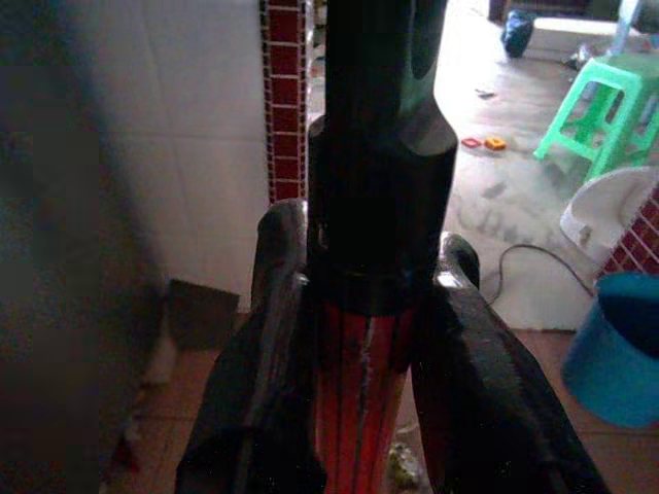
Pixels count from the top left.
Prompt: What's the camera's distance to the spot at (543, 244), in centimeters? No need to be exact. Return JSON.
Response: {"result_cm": 135}

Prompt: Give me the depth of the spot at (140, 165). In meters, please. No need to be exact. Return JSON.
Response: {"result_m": 0.81}

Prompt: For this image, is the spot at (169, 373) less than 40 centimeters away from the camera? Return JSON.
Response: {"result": false}

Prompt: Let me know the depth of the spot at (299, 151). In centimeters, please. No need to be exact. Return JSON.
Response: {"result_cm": 76}

